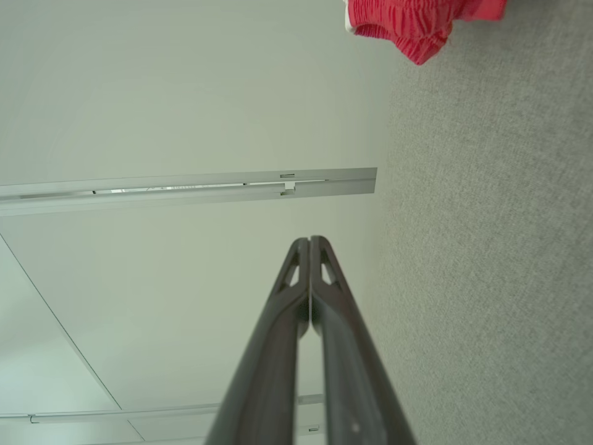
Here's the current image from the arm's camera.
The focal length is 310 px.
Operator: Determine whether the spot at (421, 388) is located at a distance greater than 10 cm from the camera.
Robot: Yes.
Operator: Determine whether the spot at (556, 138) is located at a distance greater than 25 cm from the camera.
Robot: No.
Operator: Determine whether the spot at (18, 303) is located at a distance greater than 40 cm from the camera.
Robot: Yes.
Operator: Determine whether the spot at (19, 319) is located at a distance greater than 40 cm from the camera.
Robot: Yes.
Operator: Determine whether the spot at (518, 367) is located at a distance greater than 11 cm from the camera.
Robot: Yes.
